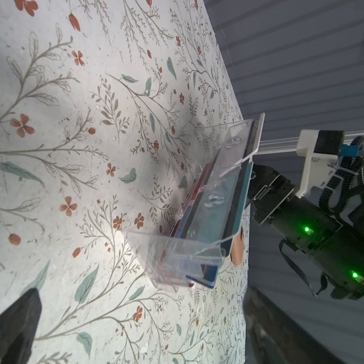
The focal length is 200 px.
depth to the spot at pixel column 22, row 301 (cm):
7.2
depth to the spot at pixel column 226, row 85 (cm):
57.8
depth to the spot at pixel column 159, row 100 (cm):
27.2
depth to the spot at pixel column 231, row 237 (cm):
18.1
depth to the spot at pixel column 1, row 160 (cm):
10.5
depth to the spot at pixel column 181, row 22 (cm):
33.4
